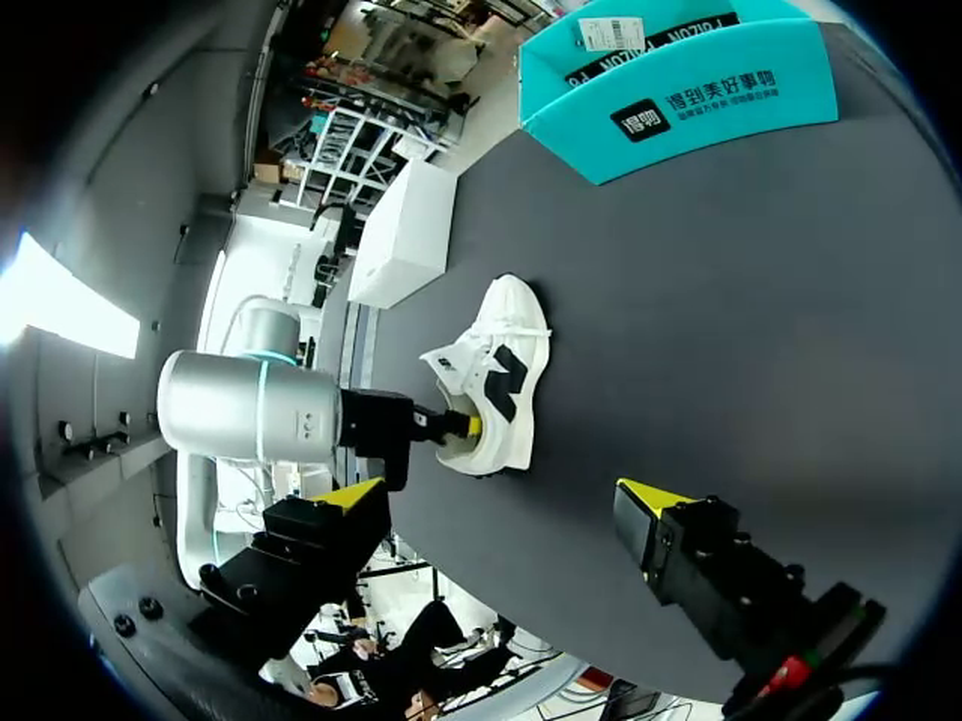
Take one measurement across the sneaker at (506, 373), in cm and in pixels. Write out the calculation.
True size: about 14.4 cm
Edge pixels: (438, 383), (544, 368)
Apparent size = sqrt((544 - 438)^2 + (383 - 368)^2) = 107 px
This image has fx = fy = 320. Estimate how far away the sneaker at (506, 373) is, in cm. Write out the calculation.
Distance = focal length * true size / apparent size = 320 * 14.4 / 107 = 43.1 cm
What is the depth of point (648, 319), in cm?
32.6
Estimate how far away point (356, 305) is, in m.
1.395
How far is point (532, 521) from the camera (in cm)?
41.8
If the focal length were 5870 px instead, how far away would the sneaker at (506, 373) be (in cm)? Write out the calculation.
Distance = focal length * true size / apparent size = 5870 * 14.4 / 107 = 790.0 cm
